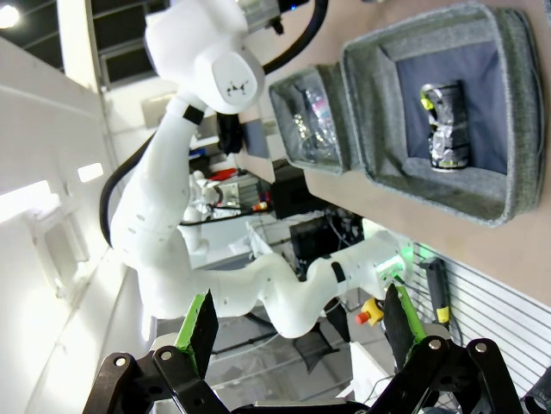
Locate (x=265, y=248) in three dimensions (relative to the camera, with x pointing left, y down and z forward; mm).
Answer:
(58, 236, 2177)

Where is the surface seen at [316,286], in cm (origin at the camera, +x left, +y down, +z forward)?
(-10.4, 17.7, 76.2)

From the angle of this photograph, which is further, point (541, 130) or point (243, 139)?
point (243, 139)

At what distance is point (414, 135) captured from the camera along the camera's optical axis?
0.447 meters

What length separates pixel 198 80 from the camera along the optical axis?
0.366m

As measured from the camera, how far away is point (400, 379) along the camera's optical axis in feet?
0.254

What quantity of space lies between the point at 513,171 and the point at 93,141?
425.5 cm

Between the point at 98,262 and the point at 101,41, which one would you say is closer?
the point at 98,262

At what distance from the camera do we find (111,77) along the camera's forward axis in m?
3.588

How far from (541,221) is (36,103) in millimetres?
3515

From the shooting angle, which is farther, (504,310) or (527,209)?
(504,310)

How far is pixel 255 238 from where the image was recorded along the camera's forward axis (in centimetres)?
238.6

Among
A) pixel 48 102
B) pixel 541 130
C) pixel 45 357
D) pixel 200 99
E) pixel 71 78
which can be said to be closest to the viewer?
pixel 541 130

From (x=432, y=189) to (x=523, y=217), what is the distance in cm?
14.5

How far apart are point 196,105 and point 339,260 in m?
0.553

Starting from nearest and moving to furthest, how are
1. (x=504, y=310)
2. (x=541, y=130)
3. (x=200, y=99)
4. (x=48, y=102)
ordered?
(x=541, y=130), (x=200, y=99), (x=504, y=310), (x=48, y=102)

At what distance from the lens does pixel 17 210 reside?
5.883 feet

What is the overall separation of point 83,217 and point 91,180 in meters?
0.638

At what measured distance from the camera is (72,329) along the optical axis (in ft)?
6.667

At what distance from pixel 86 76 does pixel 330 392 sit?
461.9 cm

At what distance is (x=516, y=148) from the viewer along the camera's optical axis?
0.713ft

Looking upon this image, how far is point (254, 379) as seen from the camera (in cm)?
299.9

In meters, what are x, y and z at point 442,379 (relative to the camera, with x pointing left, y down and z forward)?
(-0.056, 0.055, 0.084)
